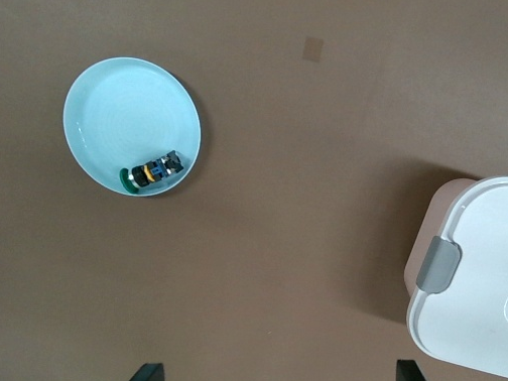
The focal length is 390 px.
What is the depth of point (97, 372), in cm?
65.7
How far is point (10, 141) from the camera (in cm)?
54.9
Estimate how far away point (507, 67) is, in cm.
52.7
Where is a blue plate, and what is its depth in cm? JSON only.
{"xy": [128, 114], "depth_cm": 53.9}
